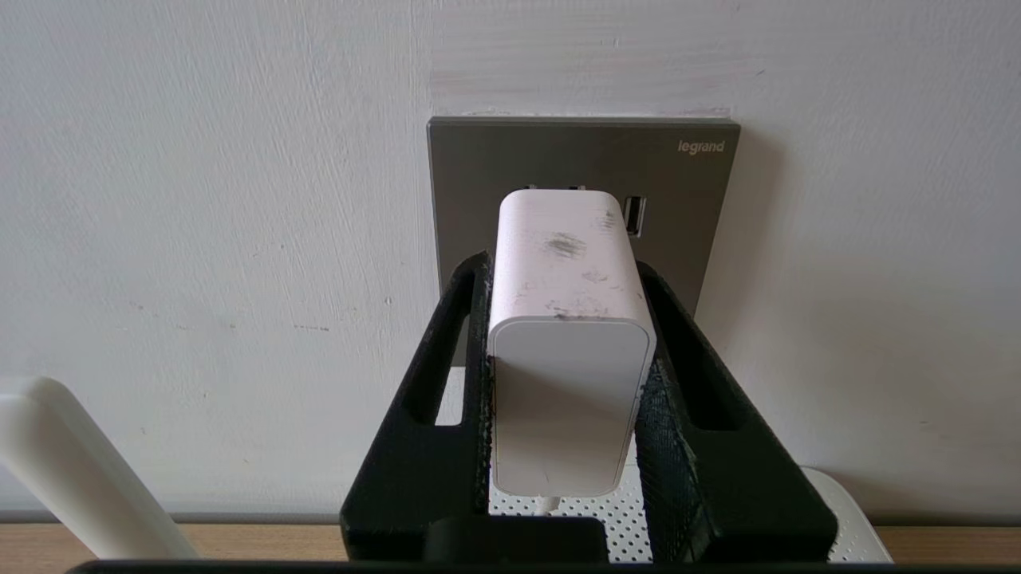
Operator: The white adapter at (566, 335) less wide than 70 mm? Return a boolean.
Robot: True
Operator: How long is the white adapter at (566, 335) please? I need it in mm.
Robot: Approximately 68 mm
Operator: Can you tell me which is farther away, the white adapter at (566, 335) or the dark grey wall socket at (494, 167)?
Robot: The dark grey wall socket
